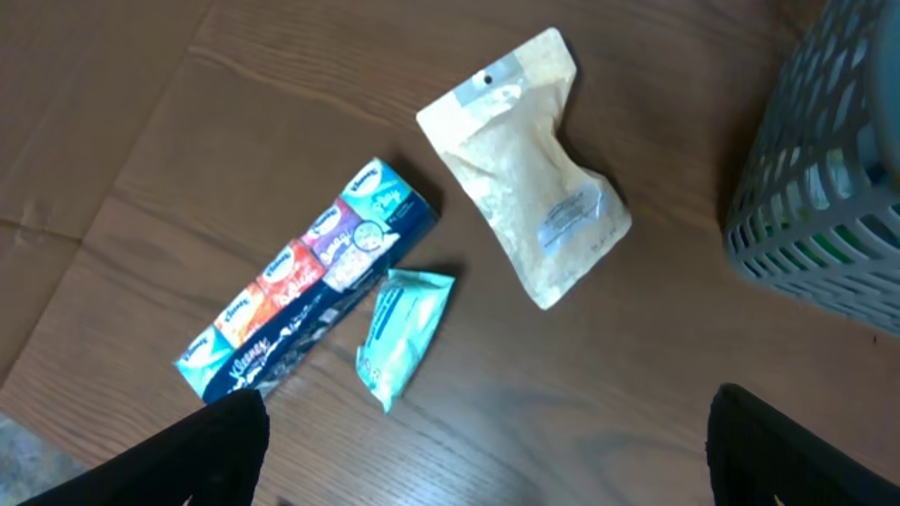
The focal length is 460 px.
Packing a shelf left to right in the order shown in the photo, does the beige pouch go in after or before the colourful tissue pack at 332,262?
after
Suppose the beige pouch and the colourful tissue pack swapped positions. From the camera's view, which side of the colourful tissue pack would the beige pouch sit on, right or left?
left
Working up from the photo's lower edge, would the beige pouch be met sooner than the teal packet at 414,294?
no
